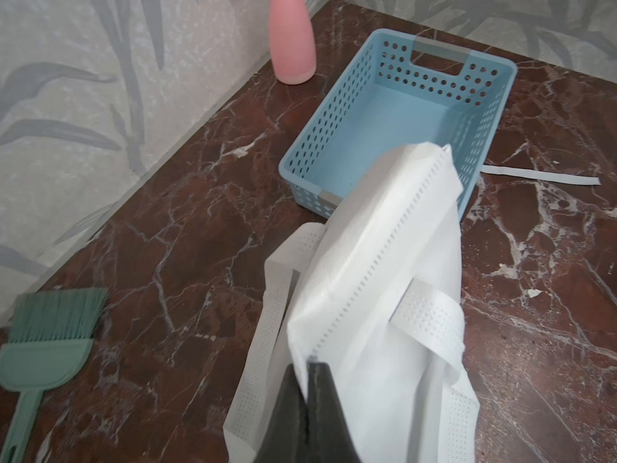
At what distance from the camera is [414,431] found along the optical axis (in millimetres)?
139

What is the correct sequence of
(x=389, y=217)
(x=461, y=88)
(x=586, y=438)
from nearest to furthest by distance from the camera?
1. (x=389, y=217)
2. (x=586, y=438)
3. (x=461, y=88)

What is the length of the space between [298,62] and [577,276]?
0.506 m

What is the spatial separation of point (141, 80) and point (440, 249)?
0.479 meters

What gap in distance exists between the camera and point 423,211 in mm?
108

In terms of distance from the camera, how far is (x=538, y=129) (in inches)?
16.06

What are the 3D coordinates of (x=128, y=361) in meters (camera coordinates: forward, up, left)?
(0.327, -0.153, 0.227)

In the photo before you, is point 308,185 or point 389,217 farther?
point 308,185

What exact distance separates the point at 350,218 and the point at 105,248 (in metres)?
0.440

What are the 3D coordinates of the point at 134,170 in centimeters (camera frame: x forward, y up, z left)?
(45.3, 10.0, 30.4)

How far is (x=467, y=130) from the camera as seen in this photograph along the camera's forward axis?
41.5 centimetres

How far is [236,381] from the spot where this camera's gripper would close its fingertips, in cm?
25.6

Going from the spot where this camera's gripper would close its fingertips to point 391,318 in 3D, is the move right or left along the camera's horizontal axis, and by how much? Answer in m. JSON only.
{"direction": "right", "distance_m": 0.039}

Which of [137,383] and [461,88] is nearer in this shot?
[137,383]

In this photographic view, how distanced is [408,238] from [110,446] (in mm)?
394

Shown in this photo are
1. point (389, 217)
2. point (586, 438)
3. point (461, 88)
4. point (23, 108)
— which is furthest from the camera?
point (461, 88)

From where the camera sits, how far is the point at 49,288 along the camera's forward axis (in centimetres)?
37.6

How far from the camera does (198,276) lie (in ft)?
1.191

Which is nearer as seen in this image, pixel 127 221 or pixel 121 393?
pixel 121 393

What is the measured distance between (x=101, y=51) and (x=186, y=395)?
43.1 centimetres

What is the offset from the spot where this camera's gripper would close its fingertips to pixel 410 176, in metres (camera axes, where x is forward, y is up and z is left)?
(0.005, 0.070, -0.040)

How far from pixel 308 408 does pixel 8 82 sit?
1.492ft

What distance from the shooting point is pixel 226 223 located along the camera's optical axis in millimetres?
392

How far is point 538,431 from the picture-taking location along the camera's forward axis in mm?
263

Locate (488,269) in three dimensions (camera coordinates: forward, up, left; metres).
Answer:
(0.331, -0.045, -0.229)

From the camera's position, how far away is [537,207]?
0.357m

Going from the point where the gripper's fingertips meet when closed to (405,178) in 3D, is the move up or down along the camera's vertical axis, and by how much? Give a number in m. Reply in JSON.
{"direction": "up", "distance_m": 0.069}
